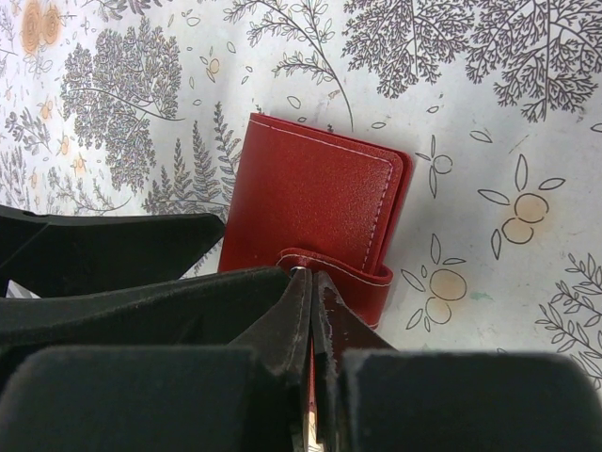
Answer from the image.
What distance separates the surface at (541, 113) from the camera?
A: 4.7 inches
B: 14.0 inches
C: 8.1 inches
A
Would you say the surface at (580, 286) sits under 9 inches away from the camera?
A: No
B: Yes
B
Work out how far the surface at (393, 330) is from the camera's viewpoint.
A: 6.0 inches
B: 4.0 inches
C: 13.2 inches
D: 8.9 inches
A
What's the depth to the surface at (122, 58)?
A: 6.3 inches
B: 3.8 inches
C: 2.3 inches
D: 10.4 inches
D
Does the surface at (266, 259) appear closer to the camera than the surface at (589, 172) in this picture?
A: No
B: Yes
A
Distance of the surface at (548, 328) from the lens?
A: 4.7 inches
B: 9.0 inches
A
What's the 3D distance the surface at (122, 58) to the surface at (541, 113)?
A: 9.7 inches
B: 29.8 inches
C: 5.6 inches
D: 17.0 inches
A
